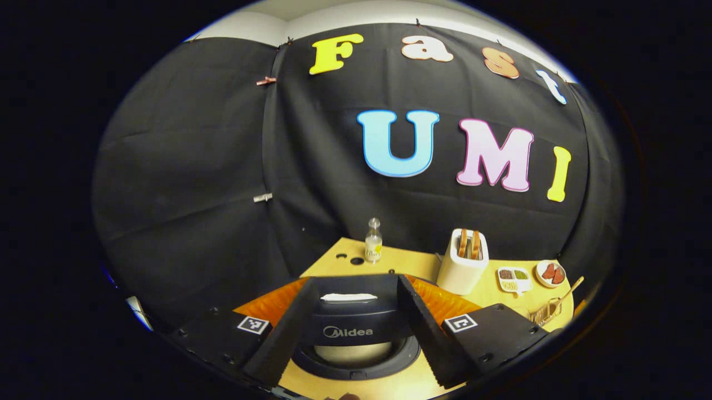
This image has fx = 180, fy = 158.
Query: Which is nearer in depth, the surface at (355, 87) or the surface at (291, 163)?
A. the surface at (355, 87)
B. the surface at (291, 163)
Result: A.
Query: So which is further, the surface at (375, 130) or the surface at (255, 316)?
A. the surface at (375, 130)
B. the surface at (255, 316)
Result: A.
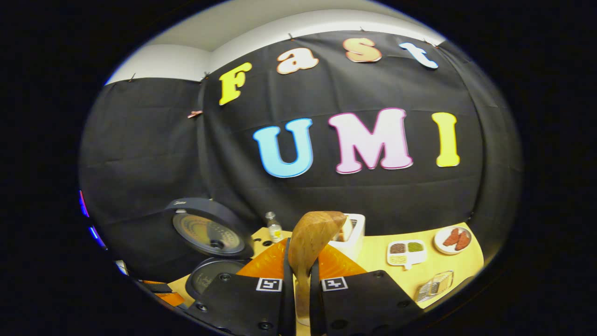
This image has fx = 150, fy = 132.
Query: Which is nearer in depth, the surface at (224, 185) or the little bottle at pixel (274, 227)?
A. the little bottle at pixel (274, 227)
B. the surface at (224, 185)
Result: A.
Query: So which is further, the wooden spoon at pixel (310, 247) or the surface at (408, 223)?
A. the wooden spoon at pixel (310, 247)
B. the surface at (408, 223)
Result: B.
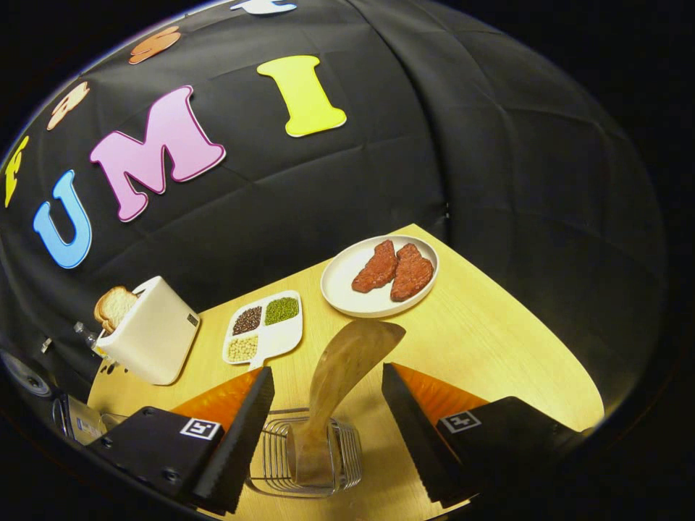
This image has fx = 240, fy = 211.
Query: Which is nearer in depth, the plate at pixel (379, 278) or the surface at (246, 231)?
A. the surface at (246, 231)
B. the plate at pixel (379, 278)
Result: B.
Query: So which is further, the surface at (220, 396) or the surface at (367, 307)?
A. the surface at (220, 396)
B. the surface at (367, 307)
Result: B.
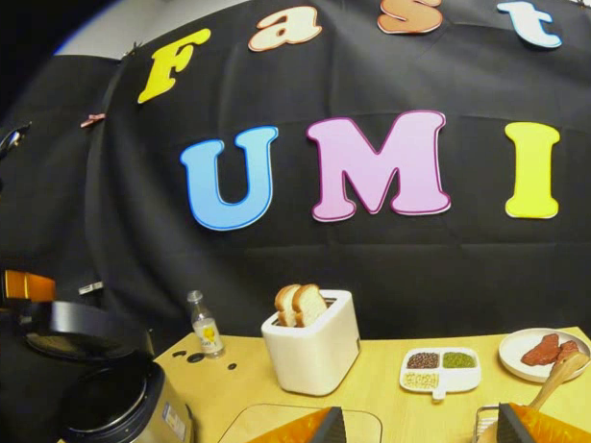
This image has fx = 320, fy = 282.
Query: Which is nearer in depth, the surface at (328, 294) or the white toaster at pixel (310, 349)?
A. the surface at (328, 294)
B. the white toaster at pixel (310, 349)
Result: B.
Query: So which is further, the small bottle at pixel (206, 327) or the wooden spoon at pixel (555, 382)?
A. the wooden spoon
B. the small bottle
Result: B.
